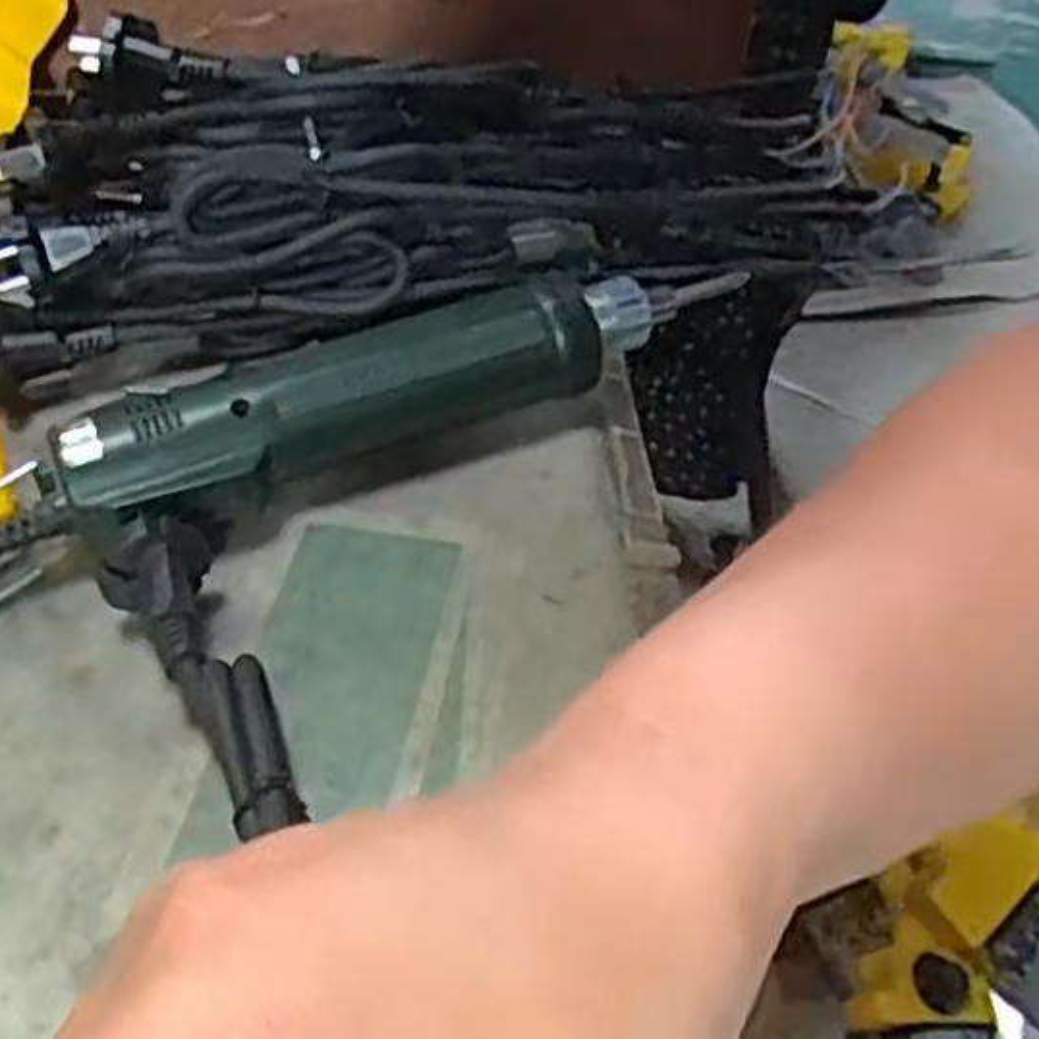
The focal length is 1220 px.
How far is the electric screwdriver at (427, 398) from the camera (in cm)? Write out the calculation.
Edge pixels: (40, 474), (739, 283)
True size across the line of sight ~ 24.2 cm
Size in pixels = sqrt((739 - 40)**2 + (474 - 283)**2) = 725 px
Depth = focal length * true size / size in pixels = 1220 * 24.2 / 725 = 40.7 cm
